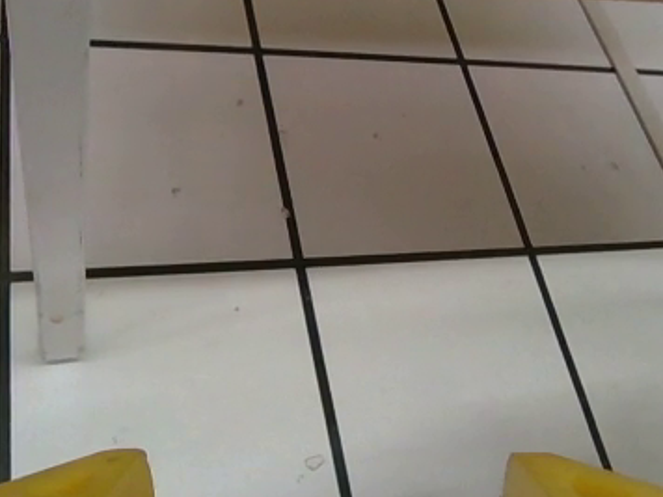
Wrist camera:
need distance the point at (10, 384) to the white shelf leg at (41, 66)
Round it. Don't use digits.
thirteen centimetres

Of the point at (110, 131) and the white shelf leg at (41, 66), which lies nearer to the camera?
the white shelf leg at (41, 66)

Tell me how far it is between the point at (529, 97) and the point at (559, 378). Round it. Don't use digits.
fourteen centimetres

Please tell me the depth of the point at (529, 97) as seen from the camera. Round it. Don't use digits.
thirty-five centimetres

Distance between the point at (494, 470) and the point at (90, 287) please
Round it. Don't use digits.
fifteen centimetres

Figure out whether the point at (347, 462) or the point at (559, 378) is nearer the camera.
the point at (347, 462)

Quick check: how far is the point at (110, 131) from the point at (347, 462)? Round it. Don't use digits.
fifteen centimetres

